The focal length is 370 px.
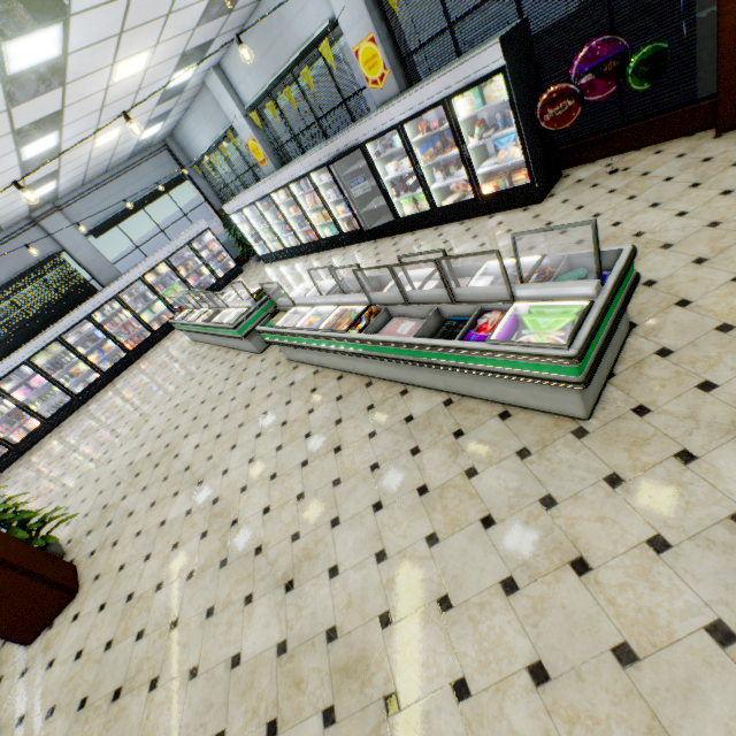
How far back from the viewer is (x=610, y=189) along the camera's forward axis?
5.22 metres

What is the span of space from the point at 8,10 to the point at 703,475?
7.36m

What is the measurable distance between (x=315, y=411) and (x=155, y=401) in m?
5.52

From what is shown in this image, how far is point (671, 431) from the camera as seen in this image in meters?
2.51

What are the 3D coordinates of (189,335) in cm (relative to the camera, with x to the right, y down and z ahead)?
(-515, -94, 1059)

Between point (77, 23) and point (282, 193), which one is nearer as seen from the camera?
point (77, 23)

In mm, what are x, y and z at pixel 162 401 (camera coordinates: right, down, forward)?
(-4589, 758, 8227)

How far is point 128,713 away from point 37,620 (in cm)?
233

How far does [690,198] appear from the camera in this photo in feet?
13.8

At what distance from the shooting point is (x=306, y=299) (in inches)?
217

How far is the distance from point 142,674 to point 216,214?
15193 millimetres

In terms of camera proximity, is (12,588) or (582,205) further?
(582,205)

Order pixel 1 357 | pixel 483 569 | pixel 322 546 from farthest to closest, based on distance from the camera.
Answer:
1. pixel 1 357
2. pixel 322 546
3. pixel 483 569

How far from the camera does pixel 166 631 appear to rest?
11.3 feet

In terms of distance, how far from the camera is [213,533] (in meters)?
4.14

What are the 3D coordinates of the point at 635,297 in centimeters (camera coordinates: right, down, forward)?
(257, -68, 354)

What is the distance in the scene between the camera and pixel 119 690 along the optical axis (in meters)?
3.24

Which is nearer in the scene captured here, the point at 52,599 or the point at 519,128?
the point at 52,599

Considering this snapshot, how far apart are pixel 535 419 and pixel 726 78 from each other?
5092 mm

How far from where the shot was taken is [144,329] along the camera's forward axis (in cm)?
1330

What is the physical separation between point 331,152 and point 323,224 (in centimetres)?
267

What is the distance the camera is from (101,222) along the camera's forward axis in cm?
1242

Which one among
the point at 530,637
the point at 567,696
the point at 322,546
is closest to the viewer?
the point at 567,696
